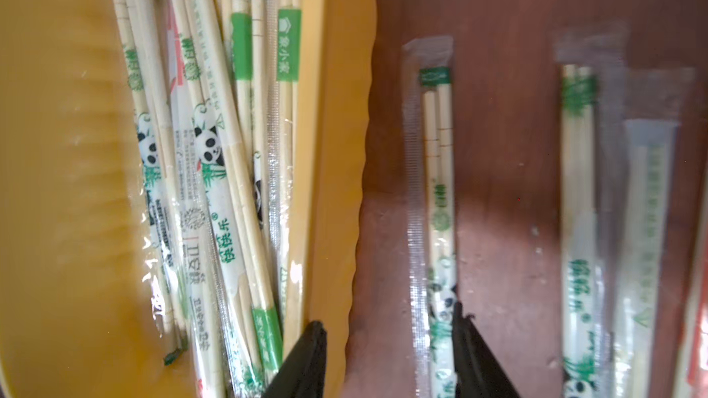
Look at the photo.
wrist-cam gripper alignment to the yellow tray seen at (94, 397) = Left 149 millimeters and down 86 millimeters.
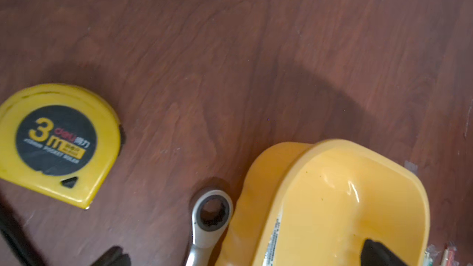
wrist-cam gripper alignment to the tape measure = Left 101 millimeters and up 17 millimeters.
